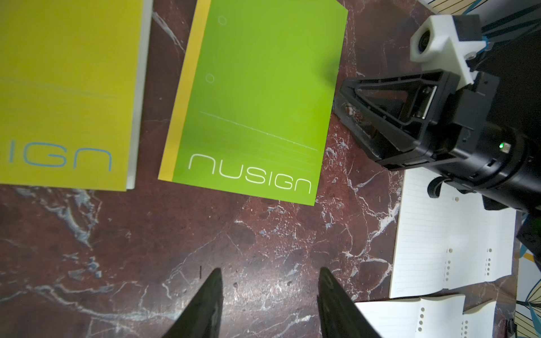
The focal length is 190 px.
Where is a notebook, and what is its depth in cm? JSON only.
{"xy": [246, 135], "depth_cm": 17.3}
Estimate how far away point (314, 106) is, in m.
0.205
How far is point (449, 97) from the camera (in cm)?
16.0
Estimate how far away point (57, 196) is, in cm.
12.3
